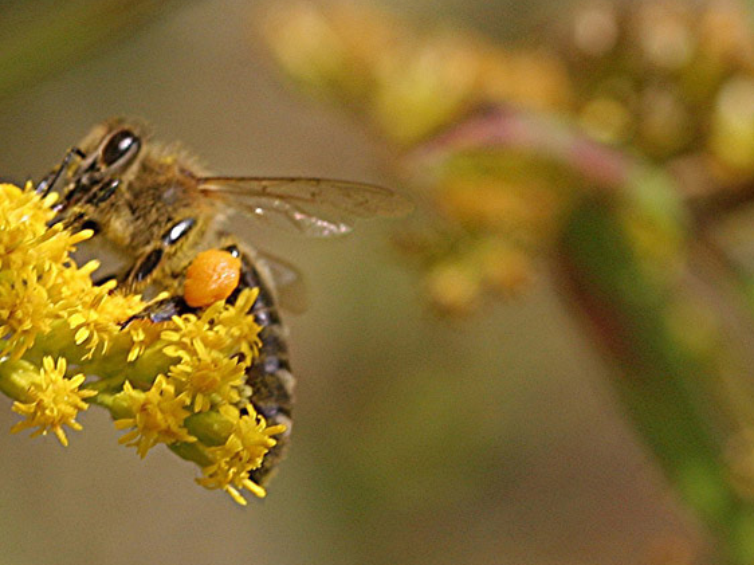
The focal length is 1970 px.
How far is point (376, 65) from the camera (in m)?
0.118
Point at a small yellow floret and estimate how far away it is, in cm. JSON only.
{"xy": [52, 400], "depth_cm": 7.9}
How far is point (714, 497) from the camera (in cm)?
11.4
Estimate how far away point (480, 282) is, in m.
0.113
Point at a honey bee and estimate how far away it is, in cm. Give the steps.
Location: (200, 240)
Edge pixels: (71, 149), (283, 324)
Size in the image = √((283 − 71)² + (324 − 149)²) = 275 px
True size ≈ 1.3 cm
Depth = focal length × true size / size in the image = 1970 × 1.3 / 275 = 9.3 cm
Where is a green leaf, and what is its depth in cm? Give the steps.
Location: (645, 357)
Edge pixels: (578, 207), (726, 524)
Size in the image = √((726 − 578)² + (524 − 207)²) = 350 px
True size ≈ 2.0 cm
Depth = focal length × true size / size in the image = 1970 × 2.0 / 350 = 11.3 cm
